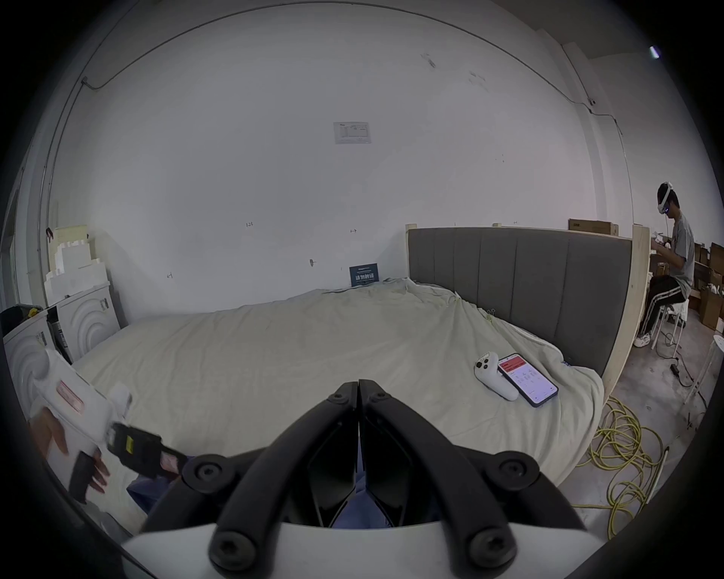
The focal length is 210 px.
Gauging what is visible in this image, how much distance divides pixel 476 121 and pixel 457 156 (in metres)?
0.452

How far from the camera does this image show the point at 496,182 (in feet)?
4.563

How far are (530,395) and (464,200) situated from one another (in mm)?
1425

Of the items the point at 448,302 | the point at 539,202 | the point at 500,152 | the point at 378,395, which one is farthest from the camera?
the point at 539,202

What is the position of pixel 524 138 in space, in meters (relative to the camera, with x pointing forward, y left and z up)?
(1.347, -1.598, 1.489)

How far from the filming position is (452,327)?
59.8 cm

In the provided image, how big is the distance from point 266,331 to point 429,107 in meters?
1.746

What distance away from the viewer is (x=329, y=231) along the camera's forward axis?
3.972 ft

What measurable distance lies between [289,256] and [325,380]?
2.935 feet

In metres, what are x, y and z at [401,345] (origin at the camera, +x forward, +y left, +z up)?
(0.560, -0.106, -0.149)

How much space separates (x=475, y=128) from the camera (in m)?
1.237

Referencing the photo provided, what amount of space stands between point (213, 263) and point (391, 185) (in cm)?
118.6

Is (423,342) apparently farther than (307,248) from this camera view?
No

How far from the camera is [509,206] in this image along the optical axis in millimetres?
1473

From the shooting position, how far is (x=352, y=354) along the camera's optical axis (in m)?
0.553

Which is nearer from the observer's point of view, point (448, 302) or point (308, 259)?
point (448, 302)

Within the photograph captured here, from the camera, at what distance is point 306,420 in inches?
2.69

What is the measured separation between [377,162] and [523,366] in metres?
1.275

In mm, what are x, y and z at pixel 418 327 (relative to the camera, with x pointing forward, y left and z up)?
(635, -171, -114)

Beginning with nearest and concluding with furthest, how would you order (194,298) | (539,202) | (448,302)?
(448,302) → (194,298) → (539,202)

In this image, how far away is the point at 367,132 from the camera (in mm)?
1106

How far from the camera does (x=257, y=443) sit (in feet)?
0.958

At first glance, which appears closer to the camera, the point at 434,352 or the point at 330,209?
the point at 434,352
